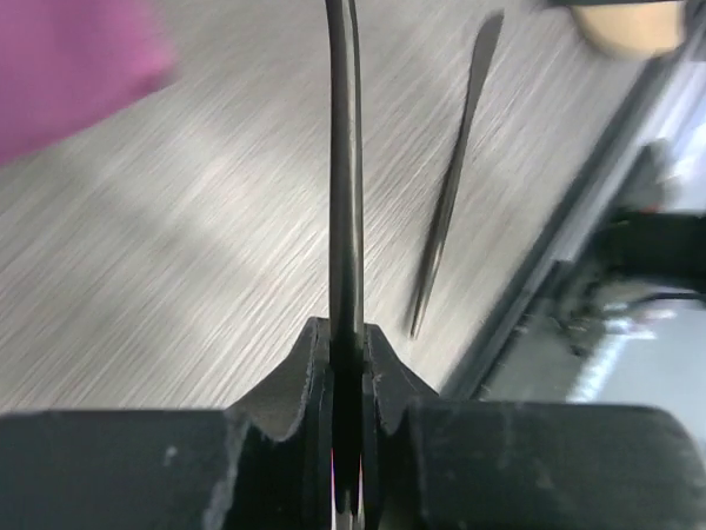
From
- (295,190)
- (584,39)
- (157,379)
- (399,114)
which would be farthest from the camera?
(584,39)

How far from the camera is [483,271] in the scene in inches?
12.57

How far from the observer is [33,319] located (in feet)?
0.57

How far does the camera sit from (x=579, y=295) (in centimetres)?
38.3

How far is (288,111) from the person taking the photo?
0.22 m

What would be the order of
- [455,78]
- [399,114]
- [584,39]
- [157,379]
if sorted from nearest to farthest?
[157,379] → [399,114] → [455,78] → [584,39]

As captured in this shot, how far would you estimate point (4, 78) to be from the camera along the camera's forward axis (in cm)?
14.2

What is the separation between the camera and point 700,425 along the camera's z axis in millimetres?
617

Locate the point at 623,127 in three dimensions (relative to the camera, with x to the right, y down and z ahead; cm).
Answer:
(23.7, -12.0, 40.2)

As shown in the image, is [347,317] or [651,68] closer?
[347,317]

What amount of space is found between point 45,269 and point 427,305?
204 millimetres

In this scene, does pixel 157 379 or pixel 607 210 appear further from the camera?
pixel 607 210

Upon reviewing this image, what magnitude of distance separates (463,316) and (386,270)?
0.251 ft

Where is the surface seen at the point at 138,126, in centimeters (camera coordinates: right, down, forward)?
(-8.7, -5.6, 18.7)

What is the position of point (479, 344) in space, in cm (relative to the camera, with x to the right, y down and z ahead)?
(9.1, 5.7, 33.0)

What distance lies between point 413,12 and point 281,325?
187 mm

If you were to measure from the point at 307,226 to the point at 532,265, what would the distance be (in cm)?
19.9

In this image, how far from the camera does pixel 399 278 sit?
0.28m

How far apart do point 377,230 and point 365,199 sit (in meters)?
0.02

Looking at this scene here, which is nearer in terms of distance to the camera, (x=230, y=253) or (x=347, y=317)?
(x=347, y=317)

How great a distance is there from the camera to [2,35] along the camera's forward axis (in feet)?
0.46

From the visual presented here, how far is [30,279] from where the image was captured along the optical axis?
172 millimetres

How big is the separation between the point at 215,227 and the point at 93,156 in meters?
0.06
